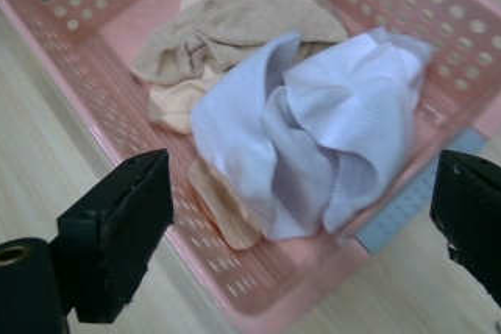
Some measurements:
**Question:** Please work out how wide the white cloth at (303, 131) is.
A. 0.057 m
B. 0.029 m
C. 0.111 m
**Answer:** C.

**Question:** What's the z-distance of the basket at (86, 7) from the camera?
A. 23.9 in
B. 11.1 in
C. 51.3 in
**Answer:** B.

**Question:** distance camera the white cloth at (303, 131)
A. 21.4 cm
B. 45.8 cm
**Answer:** A.

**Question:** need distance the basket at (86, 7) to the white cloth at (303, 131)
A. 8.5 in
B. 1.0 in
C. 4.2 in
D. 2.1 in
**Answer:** A.

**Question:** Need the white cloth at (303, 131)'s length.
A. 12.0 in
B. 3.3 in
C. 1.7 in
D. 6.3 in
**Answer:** D.

